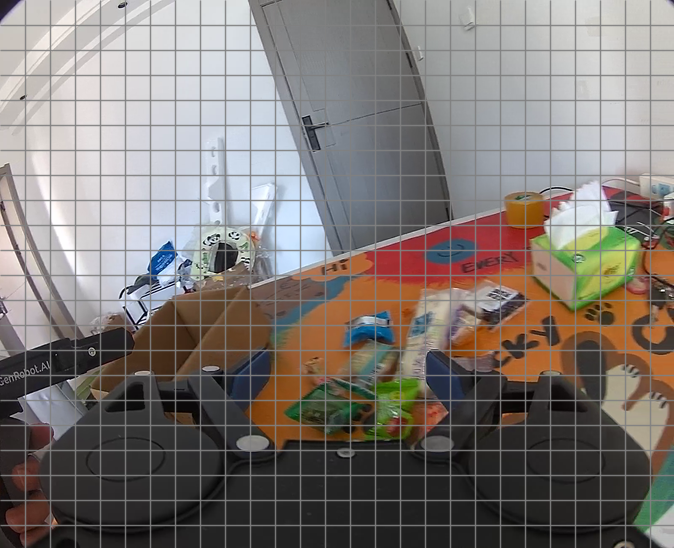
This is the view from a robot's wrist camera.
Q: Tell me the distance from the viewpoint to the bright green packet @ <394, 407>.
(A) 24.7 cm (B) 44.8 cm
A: A
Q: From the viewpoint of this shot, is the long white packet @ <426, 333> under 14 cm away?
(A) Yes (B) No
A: B
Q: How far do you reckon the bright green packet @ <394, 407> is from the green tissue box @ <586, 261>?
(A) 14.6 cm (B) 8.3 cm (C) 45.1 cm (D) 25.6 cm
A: D
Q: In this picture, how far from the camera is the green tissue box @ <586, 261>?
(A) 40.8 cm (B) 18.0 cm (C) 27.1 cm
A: C
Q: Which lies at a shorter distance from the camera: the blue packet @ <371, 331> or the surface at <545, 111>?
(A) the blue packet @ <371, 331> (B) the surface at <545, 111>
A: A
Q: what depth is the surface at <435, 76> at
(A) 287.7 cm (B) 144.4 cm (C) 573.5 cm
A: B
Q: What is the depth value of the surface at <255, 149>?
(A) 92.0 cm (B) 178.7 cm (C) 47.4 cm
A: B
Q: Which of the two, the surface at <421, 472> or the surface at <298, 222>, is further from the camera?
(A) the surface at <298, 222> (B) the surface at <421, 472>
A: A
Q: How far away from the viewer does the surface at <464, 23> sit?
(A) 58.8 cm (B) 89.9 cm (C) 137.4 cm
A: B
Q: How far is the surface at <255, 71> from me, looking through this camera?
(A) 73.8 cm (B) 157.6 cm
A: B
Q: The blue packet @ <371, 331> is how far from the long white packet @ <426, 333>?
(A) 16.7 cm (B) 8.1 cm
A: B
